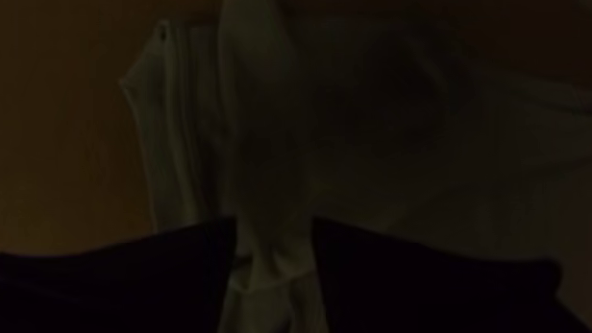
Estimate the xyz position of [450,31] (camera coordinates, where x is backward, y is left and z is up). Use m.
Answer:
(-0.246, -0.134, 0.113)

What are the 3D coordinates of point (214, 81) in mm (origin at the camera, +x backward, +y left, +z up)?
(-157, 40, 42)

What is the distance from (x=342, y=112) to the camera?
0.183 m

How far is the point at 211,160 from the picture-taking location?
0.151m

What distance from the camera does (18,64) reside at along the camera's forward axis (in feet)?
0.489

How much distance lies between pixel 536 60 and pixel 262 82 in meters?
0.317

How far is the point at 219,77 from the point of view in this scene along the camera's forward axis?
15.7 cm

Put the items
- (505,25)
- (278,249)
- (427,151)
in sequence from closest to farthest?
(278,249) → (427,151) → (505,25)

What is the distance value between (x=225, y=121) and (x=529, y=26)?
0.377 metres

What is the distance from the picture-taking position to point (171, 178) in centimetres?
15.4

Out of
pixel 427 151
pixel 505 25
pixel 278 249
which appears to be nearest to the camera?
pixel 278 249

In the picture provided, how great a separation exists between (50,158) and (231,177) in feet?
0.339

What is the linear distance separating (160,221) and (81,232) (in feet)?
0.145

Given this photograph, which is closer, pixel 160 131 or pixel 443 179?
pixel 160 131

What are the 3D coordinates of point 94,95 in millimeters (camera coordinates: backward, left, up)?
(-160, 113, 38)

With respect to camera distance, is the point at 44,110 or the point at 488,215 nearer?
the point at 44,110

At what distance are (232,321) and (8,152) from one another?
0.156 m

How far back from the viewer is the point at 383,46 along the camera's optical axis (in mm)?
200

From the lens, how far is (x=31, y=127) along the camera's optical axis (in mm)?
144

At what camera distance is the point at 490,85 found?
0.236 metres

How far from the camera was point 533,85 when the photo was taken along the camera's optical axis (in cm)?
26.0

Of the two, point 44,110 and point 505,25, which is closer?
point 44,110

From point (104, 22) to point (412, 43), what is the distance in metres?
0.205
